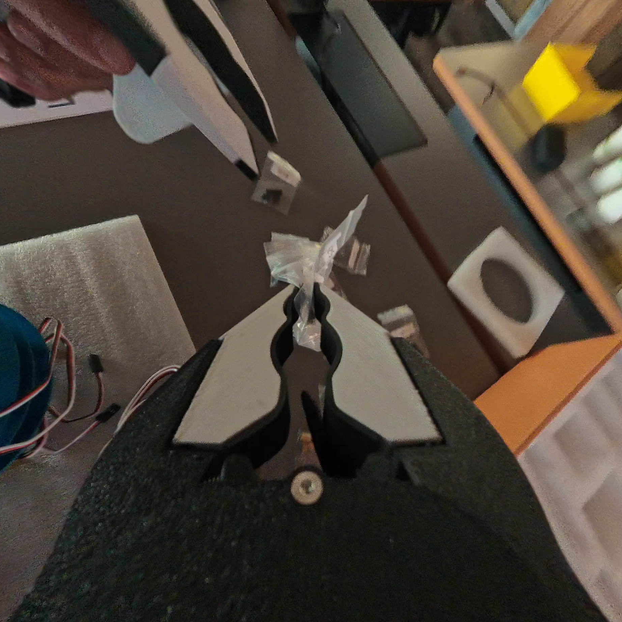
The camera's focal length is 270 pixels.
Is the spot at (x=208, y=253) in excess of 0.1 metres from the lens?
yes
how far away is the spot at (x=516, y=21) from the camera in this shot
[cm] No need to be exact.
281 centimetres
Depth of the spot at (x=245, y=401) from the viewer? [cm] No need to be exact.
7 centimetres
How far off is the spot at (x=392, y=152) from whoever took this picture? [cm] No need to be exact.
37 centimetres
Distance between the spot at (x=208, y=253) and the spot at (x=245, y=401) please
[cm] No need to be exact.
22 centimetres
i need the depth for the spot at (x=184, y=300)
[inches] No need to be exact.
10 inches
